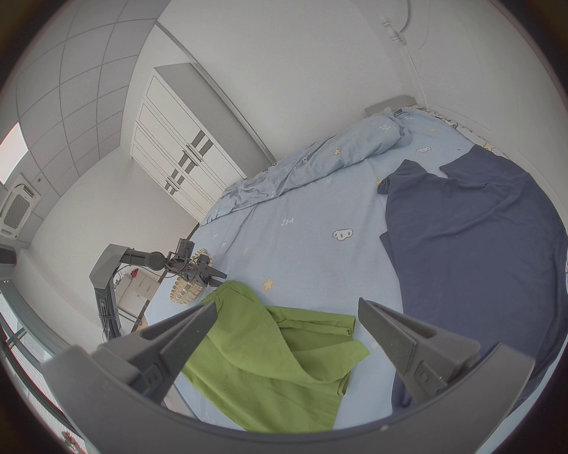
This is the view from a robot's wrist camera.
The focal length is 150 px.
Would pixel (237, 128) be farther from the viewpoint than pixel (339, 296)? Yes
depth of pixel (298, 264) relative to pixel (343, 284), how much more 10.3 cm
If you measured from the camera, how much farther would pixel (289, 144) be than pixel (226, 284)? 111.8 cm
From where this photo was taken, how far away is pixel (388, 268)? 24.8 cm
